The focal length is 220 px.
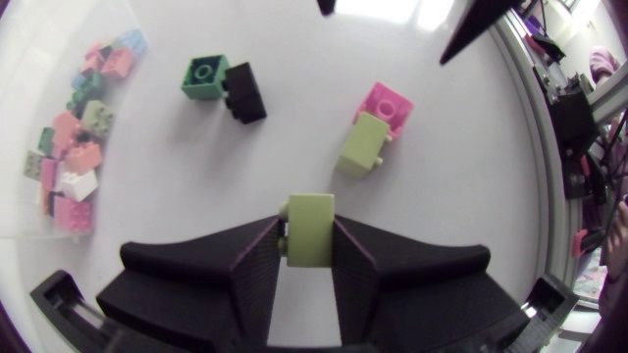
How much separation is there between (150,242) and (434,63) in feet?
0.98

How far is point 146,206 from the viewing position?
0.471 feet

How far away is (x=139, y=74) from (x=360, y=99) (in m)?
0.23

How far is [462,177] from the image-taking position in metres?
0.15

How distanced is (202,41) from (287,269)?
0.22 metres

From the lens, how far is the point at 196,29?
7.76 inches

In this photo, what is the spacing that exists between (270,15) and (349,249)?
0.755 feet

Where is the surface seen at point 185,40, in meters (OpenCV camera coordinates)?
(-0.130, -0.131, 0.193)

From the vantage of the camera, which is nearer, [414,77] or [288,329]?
[288,329]

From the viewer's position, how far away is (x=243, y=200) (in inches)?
5.71

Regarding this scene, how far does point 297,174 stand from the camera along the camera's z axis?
15.0cm

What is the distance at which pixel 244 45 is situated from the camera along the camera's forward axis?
0.607 ft

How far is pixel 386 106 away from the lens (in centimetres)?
14.2

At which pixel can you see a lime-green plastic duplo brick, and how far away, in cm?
[311,218], 9.3 cm

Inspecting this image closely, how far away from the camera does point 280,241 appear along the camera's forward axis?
0.313 feet

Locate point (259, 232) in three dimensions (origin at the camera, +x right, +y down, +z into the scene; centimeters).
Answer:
(-1.5, 2.5, 7.1)

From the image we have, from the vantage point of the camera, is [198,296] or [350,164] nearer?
[198,296]

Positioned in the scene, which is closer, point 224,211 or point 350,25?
point 224,211
